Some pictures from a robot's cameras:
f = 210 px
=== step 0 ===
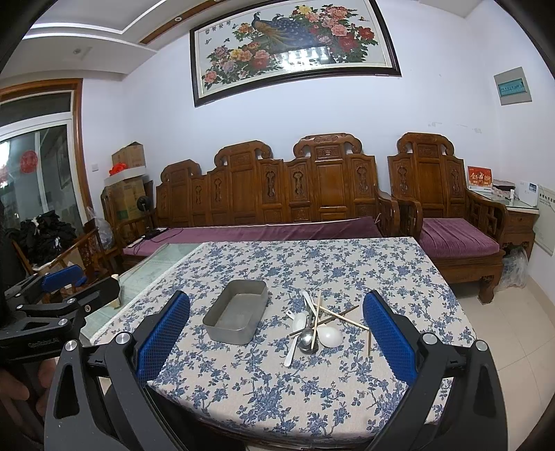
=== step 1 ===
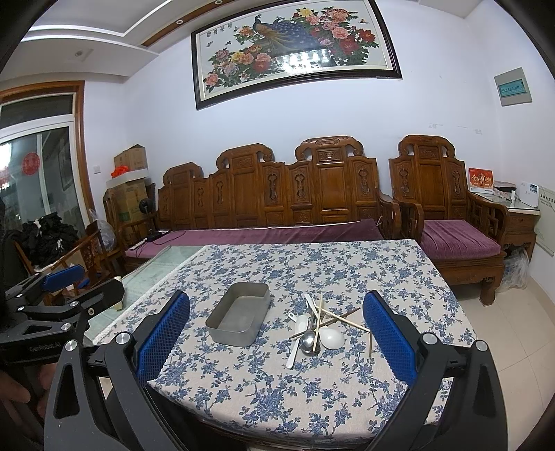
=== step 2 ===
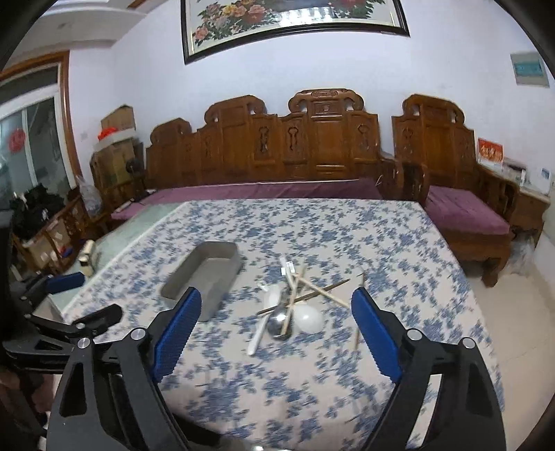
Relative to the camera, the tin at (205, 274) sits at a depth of 0.51 metres.
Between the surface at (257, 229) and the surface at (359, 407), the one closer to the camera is the surface at (359, 407).
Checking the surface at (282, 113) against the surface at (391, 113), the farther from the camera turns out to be the surface at (282, 113).
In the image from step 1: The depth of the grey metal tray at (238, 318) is 0.56 metres.
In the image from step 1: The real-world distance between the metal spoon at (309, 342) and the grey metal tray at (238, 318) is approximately 0.21 metres.
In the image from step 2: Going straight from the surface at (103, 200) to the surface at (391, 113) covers 2.46 metres.
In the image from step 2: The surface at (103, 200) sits 1.48 metres from the camera.
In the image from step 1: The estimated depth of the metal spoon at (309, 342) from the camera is 0.45 metres.
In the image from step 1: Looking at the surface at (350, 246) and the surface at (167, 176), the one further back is the surface at (167, 176).
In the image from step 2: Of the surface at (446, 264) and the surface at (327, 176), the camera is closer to the surface at (446, 264).
